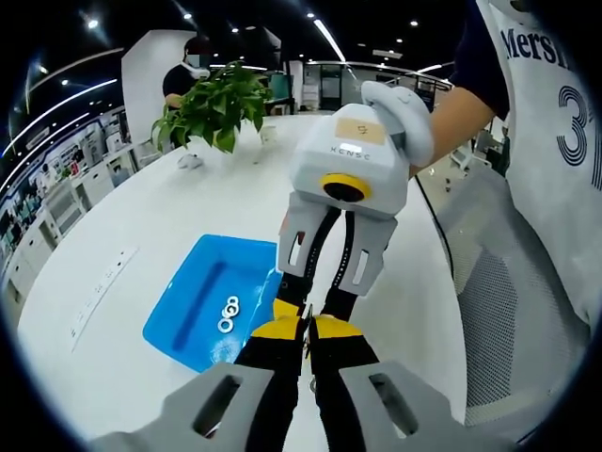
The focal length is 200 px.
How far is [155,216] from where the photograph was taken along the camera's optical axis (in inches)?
15.51

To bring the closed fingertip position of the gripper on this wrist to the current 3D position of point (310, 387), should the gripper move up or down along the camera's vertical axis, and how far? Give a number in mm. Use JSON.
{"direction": "down", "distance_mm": 102}

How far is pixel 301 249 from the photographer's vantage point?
0.151 meters

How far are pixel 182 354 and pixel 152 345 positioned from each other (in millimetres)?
50

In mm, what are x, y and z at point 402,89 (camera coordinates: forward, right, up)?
(84, 56, 79)

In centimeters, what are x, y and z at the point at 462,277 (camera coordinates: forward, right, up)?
(27.8, 29.7, -9.5)

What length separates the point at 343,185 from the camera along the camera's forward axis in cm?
9.6

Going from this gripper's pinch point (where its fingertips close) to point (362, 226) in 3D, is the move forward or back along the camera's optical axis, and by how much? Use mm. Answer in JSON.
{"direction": "forward", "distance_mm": 27}

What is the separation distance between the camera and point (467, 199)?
0.281m

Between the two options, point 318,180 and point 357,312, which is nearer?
point 318,180

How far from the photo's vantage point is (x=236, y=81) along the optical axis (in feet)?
1.513

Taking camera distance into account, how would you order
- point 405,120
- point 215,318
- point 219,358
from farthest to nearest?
point 215,318
point 219,358
point 405,120

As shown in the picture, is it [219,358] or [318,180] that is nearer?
[318,180]

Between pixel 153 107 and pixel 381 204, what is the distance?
133.73 inches

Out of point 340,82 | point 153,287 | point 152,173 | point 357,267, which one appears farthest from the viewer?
point 340,82

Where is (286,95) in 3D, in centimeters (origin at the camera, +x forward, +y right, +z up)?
(149.6, -16.3, 117.6)

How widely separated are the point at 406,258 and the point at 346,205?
0.206m

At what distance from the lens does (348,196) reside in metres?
0.104

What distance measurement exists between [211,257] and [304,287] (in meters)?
0.181

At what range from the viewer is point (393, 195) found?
98 millimetres

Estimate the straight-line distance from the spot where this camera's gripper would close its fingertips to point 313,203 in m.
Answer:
0.084

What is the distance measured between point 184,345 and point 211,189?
1.309 ft

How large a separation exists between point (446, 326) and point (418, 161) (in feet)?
0.723

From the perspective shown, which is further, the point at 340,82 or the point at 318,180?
the point at 340,82

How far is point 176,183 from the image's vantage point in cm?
53.6

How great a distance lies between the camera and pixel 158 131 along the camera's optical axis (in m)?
0.420

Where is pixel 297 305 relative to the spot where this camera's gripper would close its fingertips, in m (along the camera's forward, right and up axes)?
(0.028, -0.009, -0.001)
